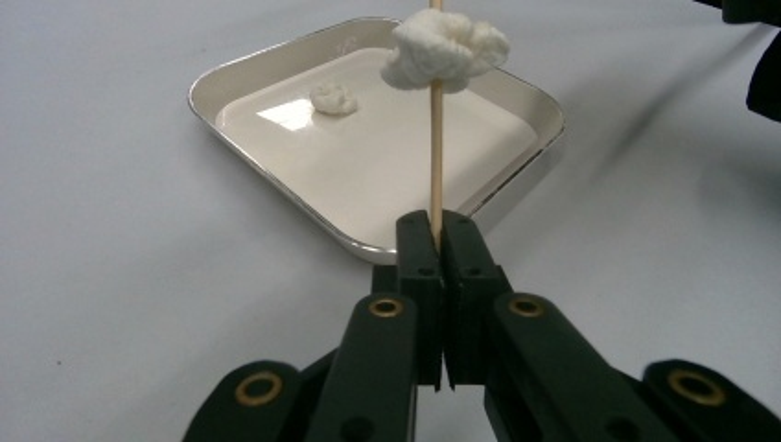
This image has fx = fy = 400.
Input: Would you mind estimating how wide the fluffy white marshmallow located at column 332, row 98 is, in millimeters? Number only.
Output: 23
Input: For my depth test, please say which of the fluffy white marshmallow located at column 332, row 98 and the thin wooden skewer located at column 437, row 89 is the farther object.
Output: fluffy white marshmallow
